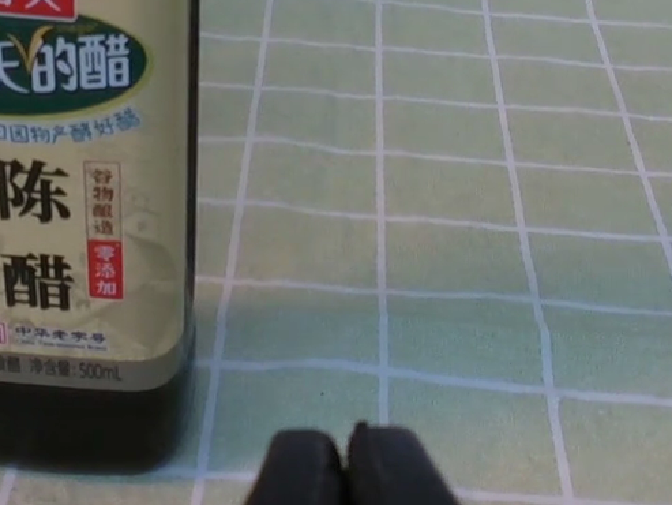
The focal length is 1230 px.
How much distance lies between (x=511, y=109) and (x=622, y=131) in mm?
42

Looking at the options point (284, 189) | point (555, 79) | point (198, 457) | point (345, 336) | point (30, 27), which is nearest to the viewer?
point (30, 27)

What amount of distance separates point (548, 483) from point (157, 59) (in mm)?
159

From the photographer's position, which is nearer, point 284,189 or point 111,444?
point 111,444

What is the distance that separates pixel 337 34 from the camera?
0.52m

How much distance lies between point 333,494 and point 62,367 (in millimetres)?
199

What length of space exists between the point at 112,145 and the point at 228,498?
4.17 inches

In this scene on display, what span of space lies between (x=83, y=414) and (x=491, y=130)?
22.2 centimetres

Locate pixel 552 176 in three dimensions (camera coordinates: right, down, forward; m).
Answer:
(0.077, -0.027, 0.444)

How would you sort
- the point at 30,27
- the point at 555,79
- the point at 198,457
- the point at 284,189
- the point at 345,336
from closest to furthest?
the point at 30,27 < the point at 198,457 < the point at 345,336 < the point at 284,189 < the point at 555,79

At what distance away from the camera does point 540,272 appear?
1.307 feet

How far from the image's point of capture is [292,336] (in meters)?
0.36

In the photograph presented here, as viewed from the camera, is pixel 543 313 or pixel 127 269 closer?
pixel 127 269

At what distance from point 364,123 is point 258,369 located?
14.1cm

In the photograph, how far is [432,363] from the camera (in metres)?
0.36

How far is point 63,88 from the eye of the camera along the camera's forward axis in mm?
240

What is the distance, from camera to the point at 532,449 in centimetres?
33.6

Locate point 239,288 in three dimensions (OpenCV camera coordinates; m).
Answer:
(-0.030, 0.011, 0.380)

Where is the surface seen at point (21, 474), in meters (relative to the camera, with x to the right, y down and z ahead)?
(-0.079, 0.056, 0.313)

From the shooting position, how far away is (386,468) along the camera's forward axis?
0.10 m

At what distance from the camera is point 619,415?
1.145ft

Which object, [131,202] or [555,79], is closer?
[131,202]

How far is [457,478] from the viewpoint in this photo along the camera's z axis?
0.33 meters
